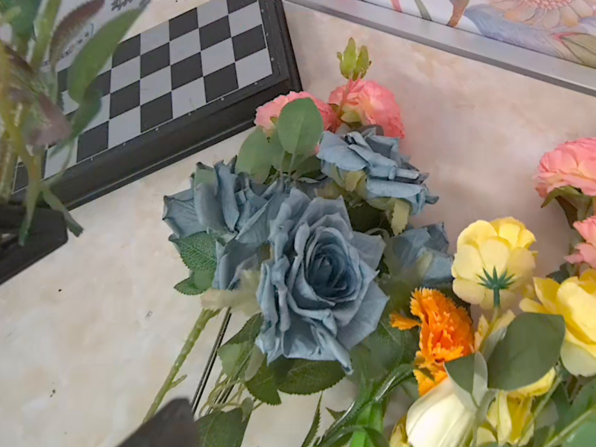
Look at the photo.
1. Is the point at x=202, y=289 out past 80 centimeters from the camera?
No.
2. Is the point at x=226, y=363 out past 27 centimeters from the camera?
Yes.
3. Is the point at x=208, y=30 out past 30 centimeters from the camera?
Yes.
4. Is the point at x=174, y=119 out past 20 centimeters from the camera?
Yes.
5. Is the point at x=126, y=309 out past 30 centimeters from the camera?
Yes.
